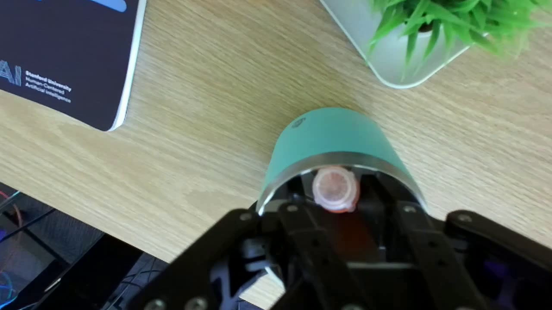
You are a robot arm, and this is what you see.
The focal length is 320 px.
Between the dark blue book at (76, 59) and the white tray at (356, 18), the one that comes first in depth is the white tray.
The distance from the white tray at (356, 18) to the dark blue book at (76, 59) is 0.208 metres.
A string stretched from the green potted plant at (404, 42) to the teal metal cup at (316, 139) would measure 0.098 metres.
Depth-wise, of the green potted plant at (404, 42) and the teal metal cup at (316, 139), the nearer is the teal metal cup.
